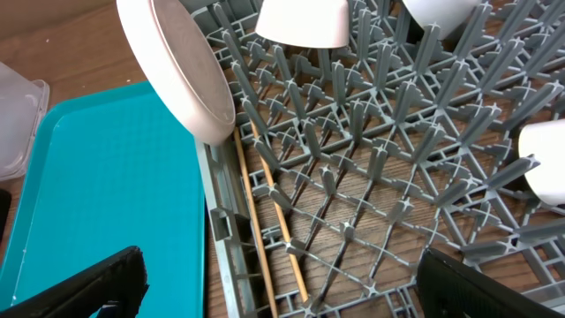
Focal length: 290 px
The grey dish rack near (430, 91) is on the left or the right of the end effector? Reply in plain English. Right, that's it.
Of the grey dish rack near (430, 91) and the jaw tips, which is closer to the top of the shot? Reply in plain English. The grey dish rack near (430, 91) is nearer the top of the shot than the jaw tips.
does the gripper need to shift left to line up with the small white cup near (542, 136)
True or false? False.
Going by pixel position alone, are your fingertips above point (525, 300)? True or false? True.
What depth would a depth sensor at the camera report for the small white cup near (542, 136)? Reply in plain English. 245 millimetres from the camera.
